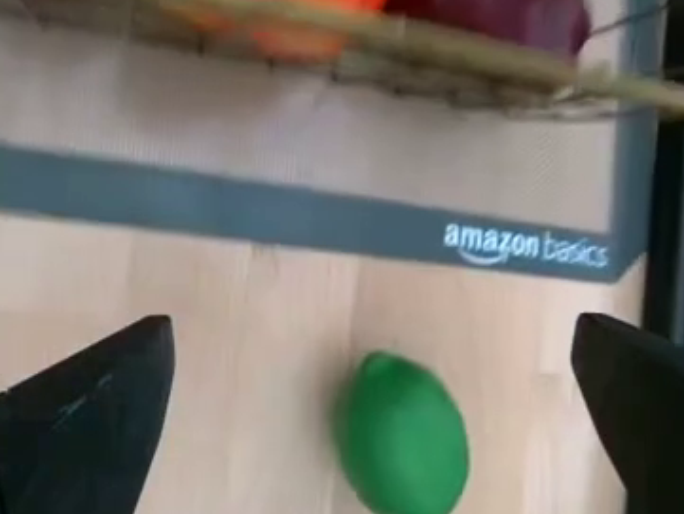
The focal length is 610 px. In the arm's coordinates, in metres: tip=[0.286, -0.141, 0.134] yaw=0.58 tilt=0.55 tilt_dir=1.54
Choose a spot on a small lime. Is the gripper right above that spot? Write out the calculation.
Small lime: at (404, 440)
Going straight down, the gripper lands at: (222, 308)
Offset right in the picture ≈ 0.056 m
Offset up in the picture ≈ -0.045 m
Picture right, in the arm's axes = (cos(yaw), sin(yaw)) = (cos(0.58), sin(0.58)) = (0.836, 0.548)
Picture up, in the arm's axes = (-sin(yaw), cos(yaw)) = (-0.548, 0.836)
Move = offset right * picture right + offset up * picture up = 0.056 * (0.836, 0.548) + (-0.045) * (-0.548, 0.836) = (0.071, -0.007) m
Target = tip + move = (0.286, -0.141) + (0.071, -0.007) = (0.357, -0.148) m
Distance to move = sqrt(0.071^2 + (-0.007)^2) = 0.071 m
Lined up (within 0.02 m)? 0.071 >= 0.02, so no
